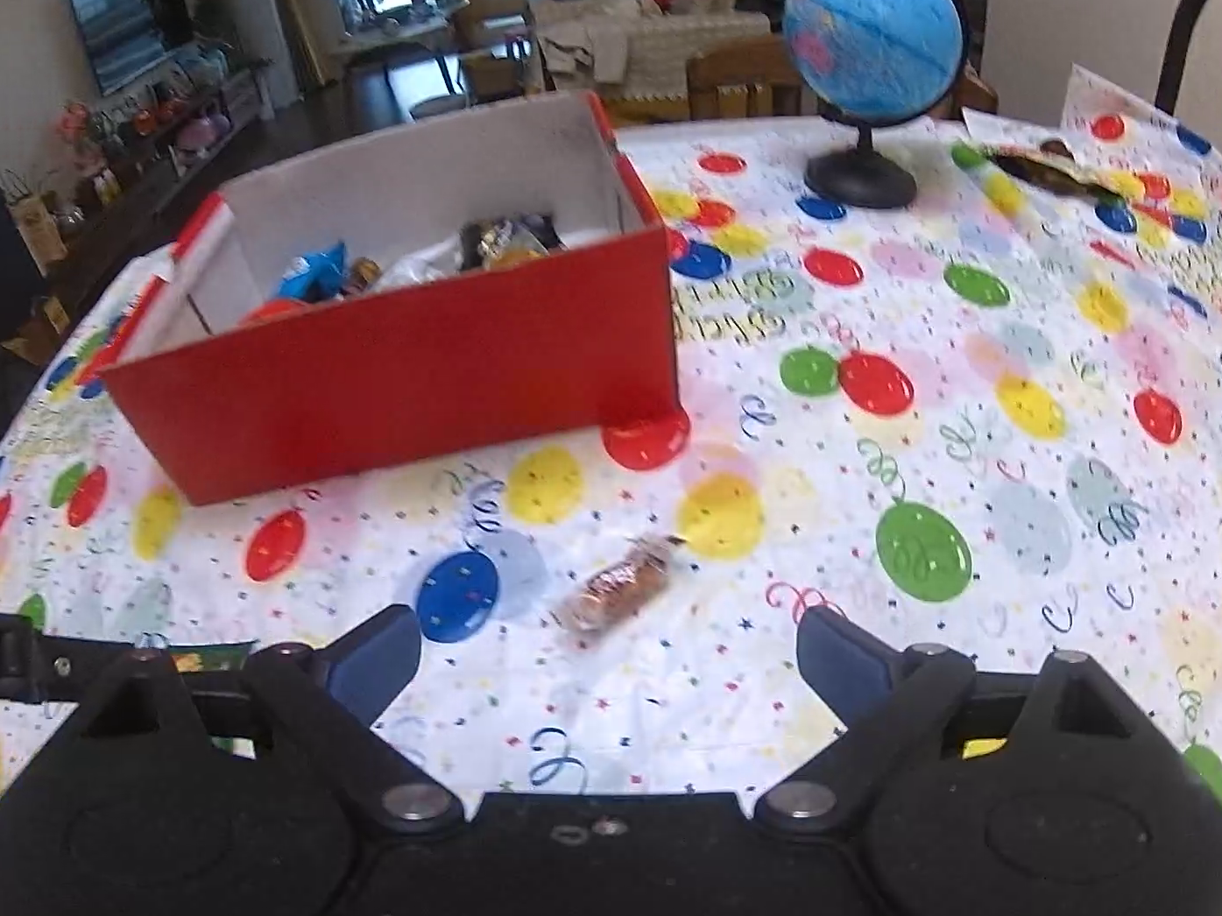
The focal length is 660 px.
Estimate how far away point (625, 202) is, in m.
0.325
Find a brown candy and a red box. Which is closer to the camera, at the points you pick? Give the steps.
Brown candy: pixel (618, 588), depth ≈ 25.9 cm
Red box: pixel (416, 382), depth ≈ 28.9 cm
Depths: 25.9 < 28.9
Closer: brown candy
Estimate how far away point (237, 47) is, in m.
3.286
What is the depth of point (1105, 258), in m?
0.377
